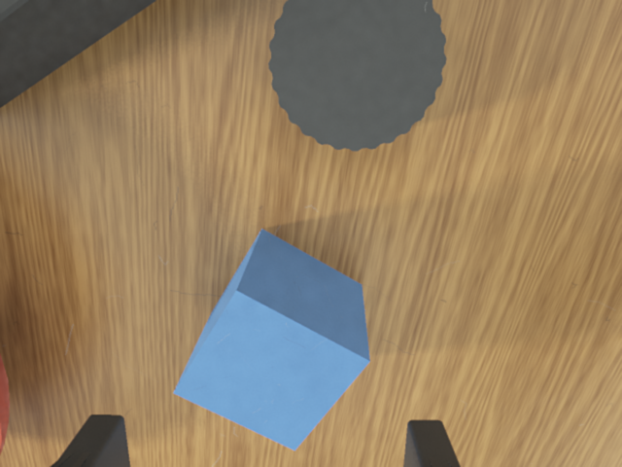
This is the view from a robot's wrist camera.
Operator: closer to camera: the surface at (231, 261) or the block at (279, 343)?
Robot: The block at (279, 343).
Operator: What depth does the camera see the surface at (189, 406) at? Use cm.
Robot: 20.8 cm.
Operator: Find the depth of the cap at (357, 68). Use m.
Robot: 0.125 m.
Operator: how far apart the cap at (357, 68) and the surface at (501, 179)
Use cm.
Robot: 7.0 cm.
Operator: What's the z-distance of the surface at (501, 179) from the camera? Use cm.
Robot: 15.6 cm.
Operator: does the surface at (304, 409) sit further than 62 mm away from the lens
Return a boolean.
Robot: True
